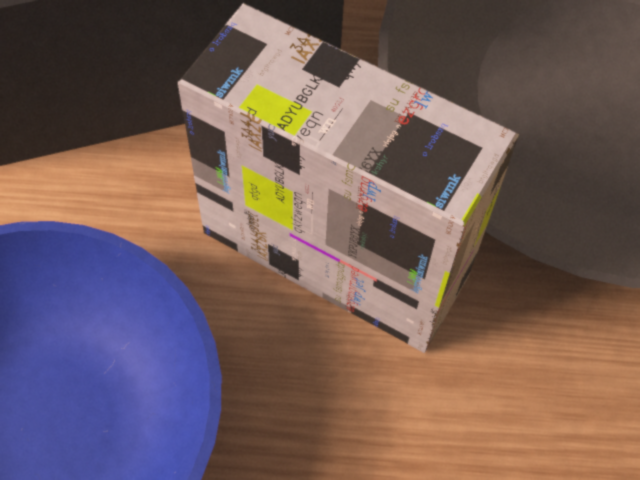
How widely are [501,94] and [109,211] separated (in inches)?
5.34

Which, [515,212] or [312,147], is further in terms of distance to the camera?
[515,212]

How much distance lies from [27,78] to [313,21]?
0.285 ft

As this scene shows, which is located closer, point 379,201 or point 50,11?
point 379,201

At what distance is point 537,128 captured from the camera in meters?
0.321

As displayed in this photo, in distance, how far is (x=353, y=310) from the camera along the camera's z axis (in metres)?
0.289

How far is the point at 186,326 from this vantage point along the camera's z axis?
0.865 feet

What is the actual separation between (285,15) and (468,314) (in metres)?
0.106

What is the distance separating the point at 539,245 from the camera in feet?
0.921

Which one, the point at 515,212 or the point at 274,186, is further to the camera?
the point at 515,212

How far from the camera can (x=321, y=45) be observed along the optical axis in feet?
0.793

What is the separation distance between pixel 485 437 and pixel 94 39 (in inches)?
6.25

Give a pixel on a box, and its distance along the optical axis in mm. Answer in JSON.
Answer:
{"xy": [340, 173], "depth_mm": 229}

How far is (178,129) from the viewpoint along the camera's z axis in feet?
1.059

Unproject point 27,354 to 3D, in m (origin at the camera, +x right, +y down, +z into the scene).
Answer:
(-0.084, 0.033, 0.280)

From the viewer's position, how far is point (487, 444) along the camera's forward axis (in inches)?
10.79

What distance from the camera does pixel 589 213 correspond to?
305 mm

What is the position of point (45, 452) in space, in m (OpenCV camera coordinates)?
(-0.075, 0.058, 0.266)
